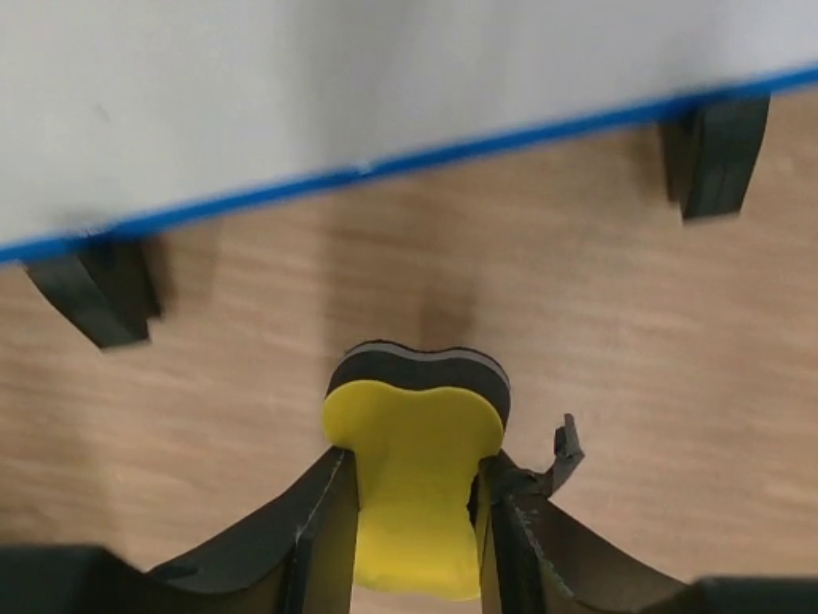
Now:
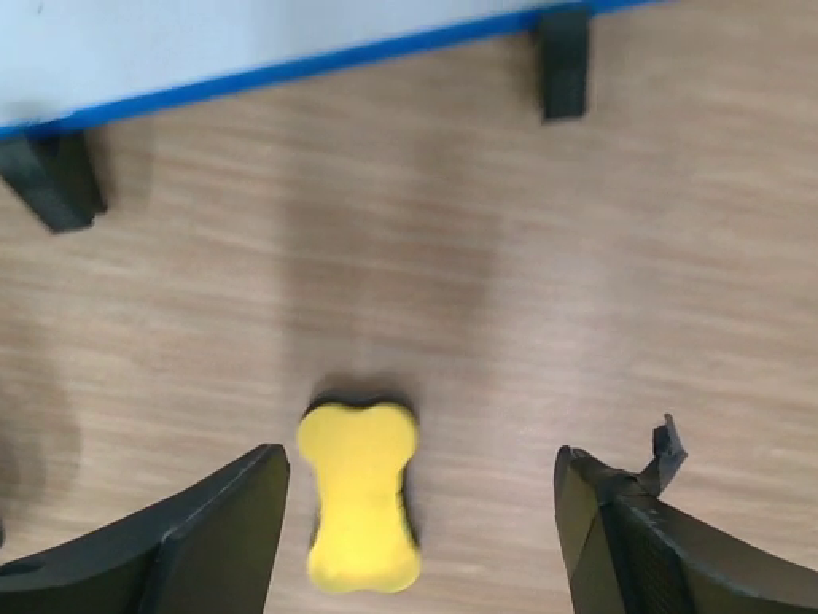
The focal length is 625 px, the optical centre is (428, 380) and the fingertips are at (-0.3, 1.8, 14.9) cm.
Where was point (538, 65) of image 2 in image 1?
[687, 157]
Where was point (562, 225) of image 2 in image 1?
[684, 327]
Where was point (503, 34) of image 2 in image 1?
[644, 122]
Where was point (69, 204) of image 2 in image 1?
[121, 319]
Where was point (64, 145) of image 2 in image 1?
[119, 255]
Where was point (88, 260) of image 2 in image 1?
[141, 370]
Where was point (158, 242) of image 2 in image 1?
[222, 351]
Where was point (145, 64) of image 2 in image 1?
[220, 165]
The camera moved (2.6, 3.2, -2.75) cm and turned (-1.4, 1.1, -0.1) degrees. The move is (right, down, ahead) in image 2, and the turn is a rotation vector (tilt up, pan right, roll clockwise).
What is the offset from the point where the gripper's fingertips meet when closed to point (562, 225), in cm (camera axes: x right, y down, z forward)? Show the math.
In image 1: (684, 327)
Lens distortion: small
Without the rotation = (684, 327) rotated by (1.4, -1.1, 0.1) degrees = (671, 312)
Shift in x = 671 - 562 = 109 px
Pixels from centre = 671 - 428 = 243 px
Depth = (focal length * move right - pixels from centre * move ahead) / shift = (625 * 2.6 - 243 * (-2.75)) / 109 = (1625 - (-668.25)) / 109 = 2293.25 / 109 = 21.0 cm
Right of the camera = (x - centre x) * depth / focal length = (562 - 428) * 21.0 / 625 = 4.5 cm
Down from the camera = (y - centre y) * depth / focal length = (225 - 380) * 21.0 / 625 = -5.2 cm
Offset = (right, down, depth) - fingertips = (4.5, -5.2, 21.0) - (-0.3, 1.8, 14.9) = (4.8, -7.0, 6.1) cm
Is that point where the fingertips would close? no
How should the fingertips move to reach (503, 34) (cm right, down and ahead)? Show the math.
In image 1: (644, 122)
Lens distortion: small
Without the rotation = (644, 122) rotated by (1.4, -1.1, 0.1) degrees = (633, 106)
Shift in x = 633 - 503 = 130 px
Pixels from centre = 633 - 428 = 205 px
Depth = (focal length * move right - pixels from centre * move ahead) / shift = (625 * 2.6 - 205 * (-2.75)) / 130 = (1625 - (-563.75)) / 130 = 2188.75 / 130 = 16.8 cm
Right of the camera = (x - centre x) * depth / focal length = (503 - 428) * 16.8 / 625 = 2.0 cm
Down from the camera = (y - centre y) * depth / focal length = (34 - 380) * 16.8 / 625 = -9.3 cm
Offset = (right, down, depth) - fingertips = (2.0, -9.3, 16.8) - (-0.3, 1.8, 14.9) = (2.3, -11.1, 1.9) cm
Is that point where the fingertips would close? no
